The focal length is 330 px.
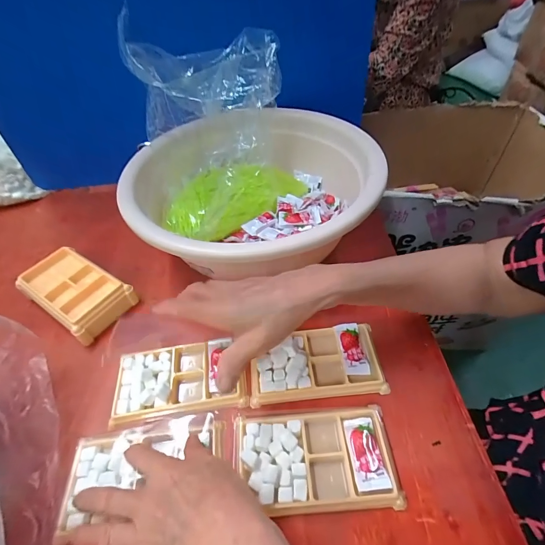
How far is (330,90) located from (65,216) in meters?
0.494

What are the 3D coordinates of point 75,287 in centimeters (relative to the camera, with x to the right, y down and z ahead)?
(-24.7, 1.8, 40.8)

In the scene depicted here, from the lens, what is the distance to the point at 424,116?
35.86 inches

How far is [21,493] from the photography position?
276 millimetres

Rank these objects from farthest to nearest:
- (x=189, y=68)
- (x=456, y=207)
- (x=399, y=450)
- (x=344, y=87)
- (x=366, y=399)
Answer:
(x=456, y=207) > (x=344, y=87) > (x=189, y=68) > (x=366, y=399) > (x=399, y=450)

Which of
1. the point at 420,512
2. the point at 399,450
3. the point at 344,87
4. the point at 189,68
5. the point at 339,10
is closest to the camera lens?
the point at 420,512

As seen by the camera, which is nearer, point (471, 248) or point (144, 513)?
point (144, 513)

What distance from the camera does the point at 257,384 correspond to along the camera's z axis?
329mm

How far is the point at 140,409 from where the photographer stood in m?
0.318

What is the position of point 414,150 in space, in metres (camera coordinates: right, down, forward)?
(0.422, -0.365, 0.969)

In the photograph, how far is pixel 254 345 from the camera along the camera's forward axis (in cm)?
25.7

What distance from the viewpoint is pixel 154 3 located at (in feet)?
0.993

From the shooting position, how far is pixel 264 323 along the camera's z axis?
0.829 ft

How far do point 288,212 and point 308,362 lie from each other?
0.701 feet

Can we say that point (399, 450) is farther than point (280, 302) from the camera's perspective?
Yes

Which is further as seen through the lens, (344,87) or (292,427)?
(344,87)

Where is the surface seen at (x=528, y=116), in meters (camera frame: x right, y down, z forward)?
(0.650, -0.396, 0.823)

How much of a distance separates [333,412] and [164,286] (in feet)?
0.864

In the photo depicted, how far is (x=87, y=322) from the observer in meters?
0.374

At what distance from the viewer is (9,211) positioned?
1.891ft

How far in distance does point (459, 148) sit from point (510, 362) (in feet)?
2.129

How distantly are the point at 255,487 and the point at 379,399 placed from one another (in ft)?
0.457

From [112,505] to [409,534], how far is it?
0.225m
